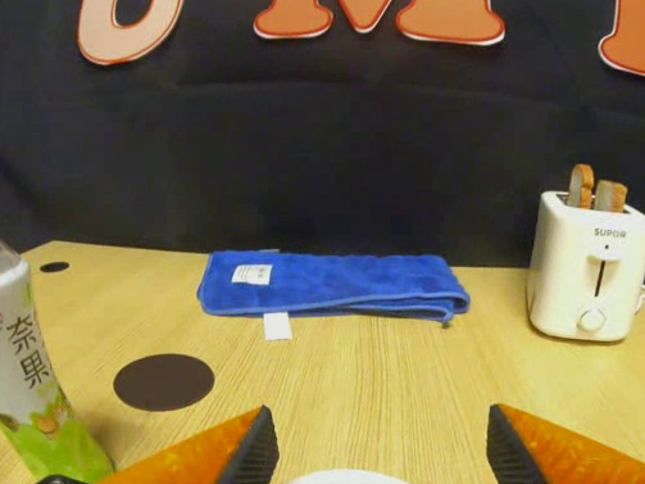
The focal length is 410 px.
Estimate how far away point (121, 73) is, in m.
0.584
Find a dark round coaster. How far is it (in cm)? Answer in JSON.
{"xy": [162, 383], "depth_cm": 31.8}
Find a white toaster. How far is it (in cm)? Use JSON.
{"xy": [590, 290], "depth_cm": 40.9}
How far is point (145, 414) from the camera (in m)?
0.271
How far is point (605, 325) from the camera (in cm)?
40.7
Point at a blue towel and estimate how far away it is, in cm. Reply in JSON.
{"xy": [407, 286], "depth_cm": 52.4}
